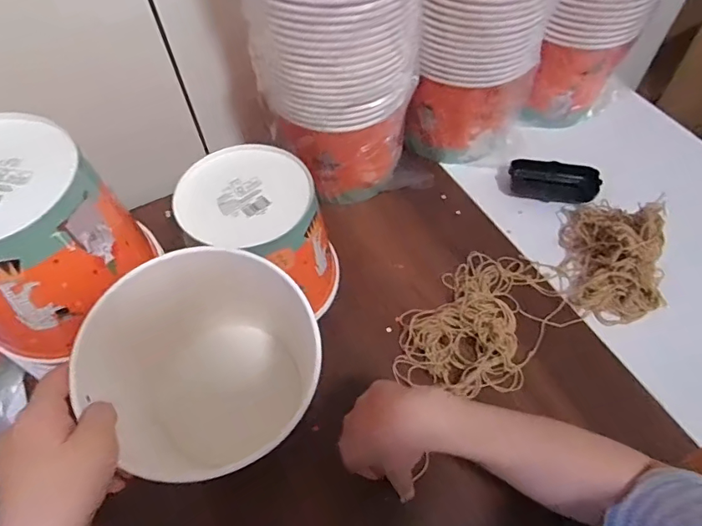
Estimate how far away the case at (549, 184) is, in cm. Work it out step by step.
Edges: (508, 175), (602, 182)
Real size ≈ 12.1 cm
Apparent size = sqrt((602 - 508)^2 + (182 - 175)^2) = 94 px
Focal length ≈ 480 px
Distance from the camera = focal length * real size / apparent size = 480 * 12.1 / 94 = 61.8 cm
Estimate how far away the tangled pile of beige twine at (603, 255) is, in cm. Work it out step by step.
Edges: (608, 203), (608, 325)
Real size ≈ 13.7 cm
Apparent size = 325 - 203 = 122 px
Distance from the camera = focal length * real size / apparent size = 480 * 13.7 / 122 = 53.9 cm
